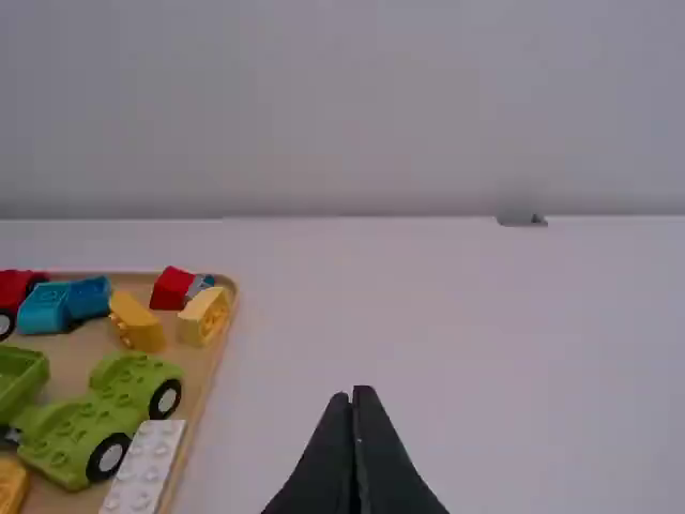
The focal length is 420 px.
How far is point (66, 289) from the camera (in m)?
0.382
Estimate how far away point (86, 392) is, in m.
0.315
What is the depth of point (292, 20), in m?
0.467
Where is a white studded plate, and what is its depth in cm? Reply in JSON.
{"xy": [142, 466], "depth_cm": 25.9}
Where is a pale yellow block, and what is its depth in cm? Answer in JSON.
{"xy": [204, 315], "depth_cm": 35.2}
